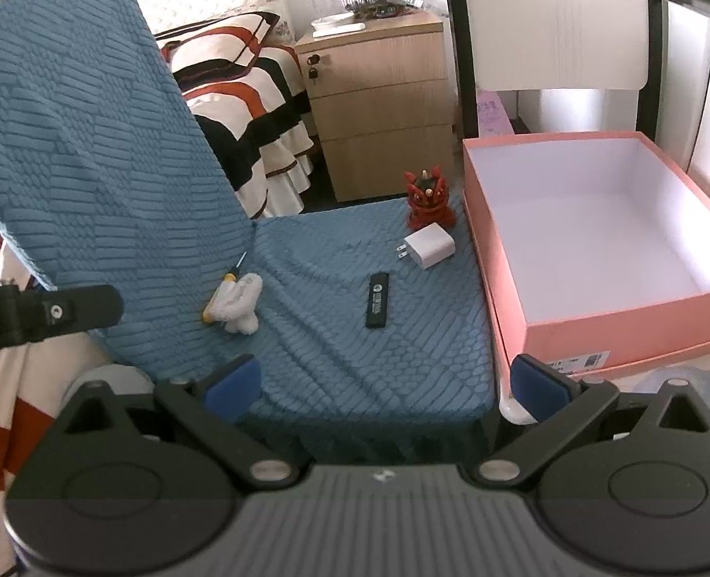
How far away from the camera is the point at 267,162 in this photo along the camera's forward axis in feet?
2.92

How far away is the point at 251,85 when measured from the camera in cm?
86.3

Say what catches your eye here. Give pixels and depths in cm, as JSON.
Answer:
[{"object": "blue textured cover", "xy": [91, 150], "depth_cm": 35.4}, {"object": "striped bedspread", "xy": [243, 93], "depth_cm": 81.4}]

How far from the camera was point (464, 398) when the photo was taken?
15.15 inches

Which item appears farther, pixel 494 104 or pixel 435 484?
pixel 494 104

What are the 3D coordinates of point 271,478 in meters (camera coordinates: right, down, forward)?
(-0.014, 0.031, 0.056)

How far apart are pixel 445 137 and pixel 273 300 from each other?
2.745 feet

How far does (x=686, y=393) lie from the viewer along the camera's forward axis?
6.4cm

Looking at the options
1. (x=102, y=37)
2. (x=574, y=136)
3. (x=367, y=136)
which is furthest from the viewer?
(x=367, y=136)

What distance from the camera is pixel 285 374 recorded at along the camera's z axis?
46.3 cm

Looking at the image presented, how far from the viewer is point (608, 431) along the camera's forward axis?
72mm

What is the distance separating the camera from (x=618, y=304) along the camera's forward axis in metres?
0.40

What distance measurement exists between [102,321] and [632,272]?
563 mm

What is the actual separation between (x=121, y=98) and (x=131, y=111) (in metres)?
0.03

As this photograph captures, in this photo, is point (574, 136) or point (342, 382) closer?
point (342, 382)

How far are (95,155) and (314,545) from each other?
18.77 inches

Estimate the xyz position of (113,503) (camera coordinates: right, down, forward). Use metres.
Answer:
(-0.038, 0.034, 0.045)

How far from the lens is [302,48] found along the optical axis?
914 millimetres
